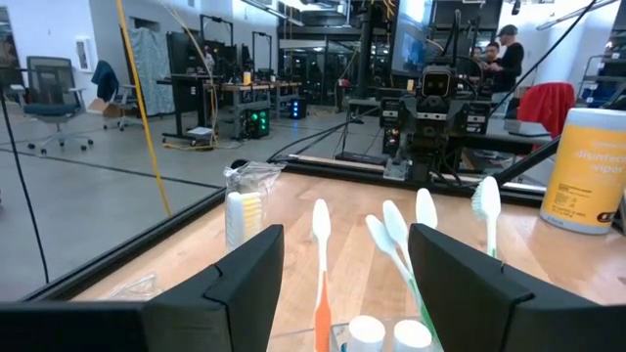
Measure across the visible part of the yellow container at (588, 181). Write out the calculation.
Actual span ≈ 21.1 cm
Opposite edges: (573, 230), (608, 109)
Apparent span = √((608 - 573)² + (230 - 109)²) = 126 px
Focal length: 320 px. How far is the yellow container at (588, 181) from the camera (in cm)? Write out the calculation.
Depth = focal length × actual span / apparent span = 320 × 21.1 / 126 = 53.6 cm
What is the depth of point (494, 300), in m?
0.06
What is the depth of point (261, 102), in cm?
517.8
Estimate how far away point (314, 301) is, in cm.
36.3
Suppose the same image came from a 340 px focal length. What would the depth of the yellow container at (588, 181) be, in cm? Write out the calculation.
Depth = focal length × actual span / apparent span = 340 × 21.1 / 126 = 56.9 cm
